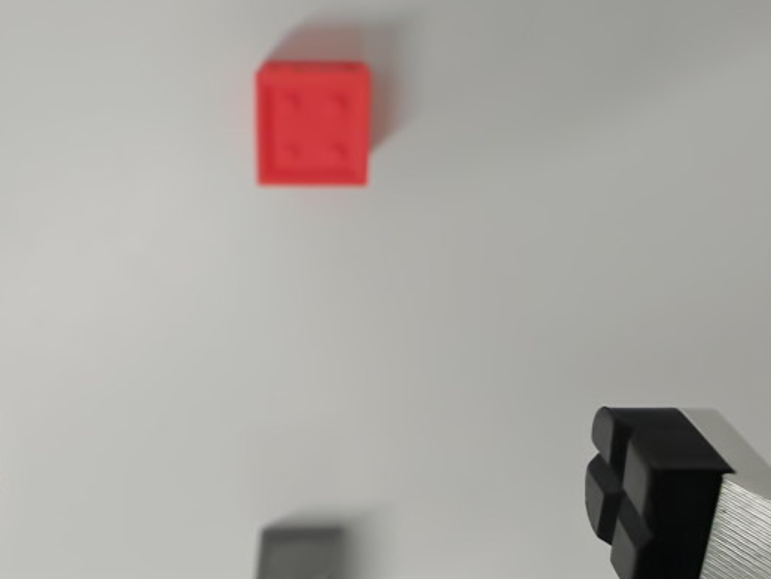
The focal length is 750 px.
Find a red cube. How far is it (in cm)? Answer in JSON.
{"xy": [313, 113], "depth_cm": 35.5}
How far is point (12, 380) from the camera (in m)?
0.45
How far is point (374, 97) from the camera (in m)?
0.40
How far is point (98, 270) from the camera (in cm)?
43.2
